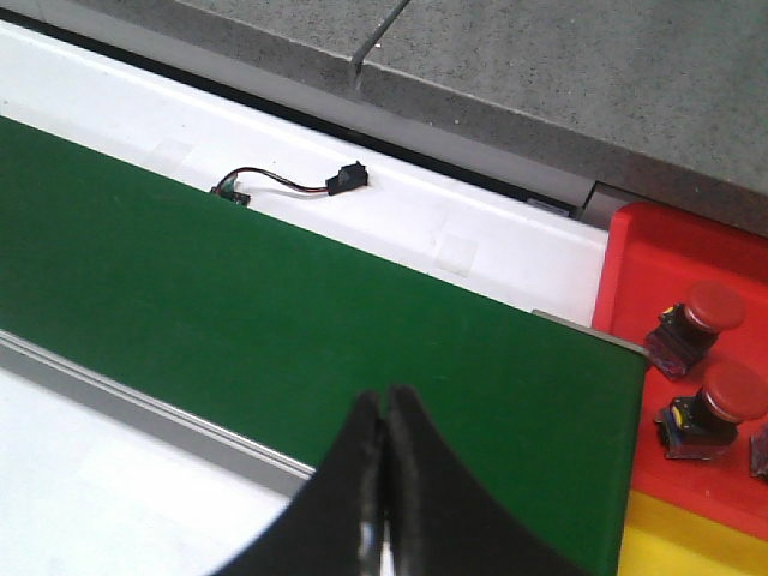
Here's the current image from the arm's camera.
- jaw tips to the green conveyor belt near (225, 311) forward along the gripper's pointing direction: 9.3 in
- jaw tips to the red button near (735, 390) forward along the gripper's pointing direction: 8.3 in
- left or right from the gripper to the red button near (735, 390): right
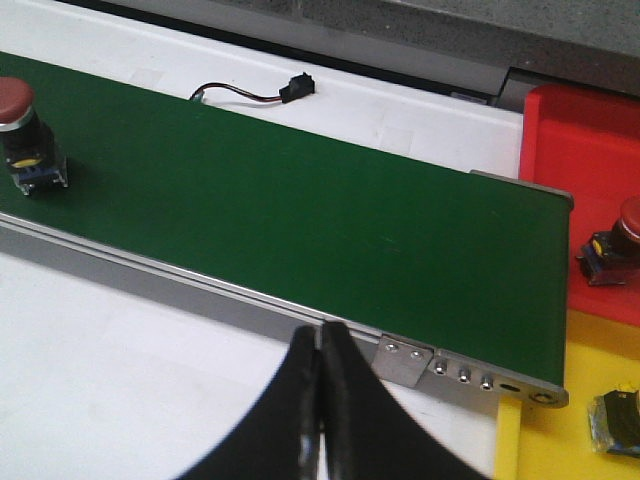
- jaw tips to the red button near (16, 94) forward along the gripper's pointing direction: 8.2 in
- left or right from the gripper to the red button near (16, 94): left
